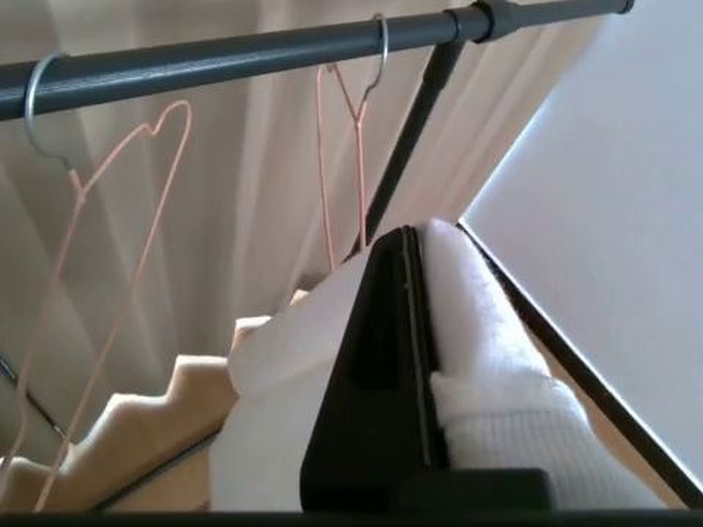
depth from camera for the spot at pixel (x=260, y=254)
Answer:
117.6 centimeters or so.
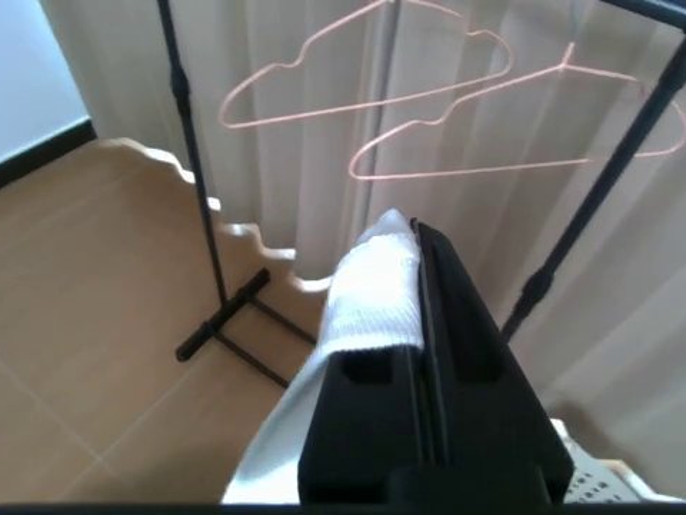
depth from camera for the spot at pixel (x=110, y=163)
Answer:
196.7 centimeters or so.
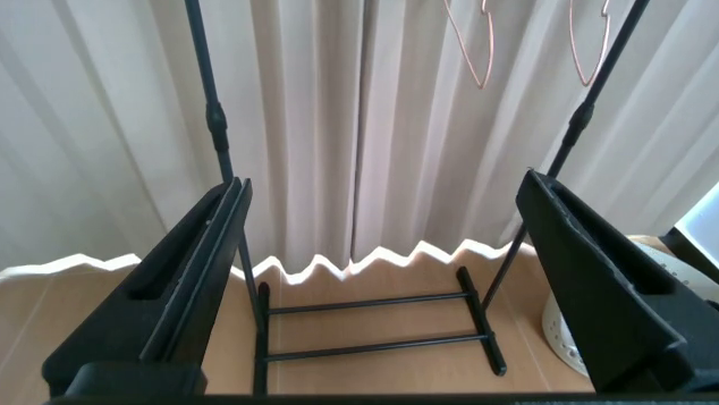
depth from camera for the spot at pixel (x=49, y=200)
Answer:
113.6 centimeters or so.
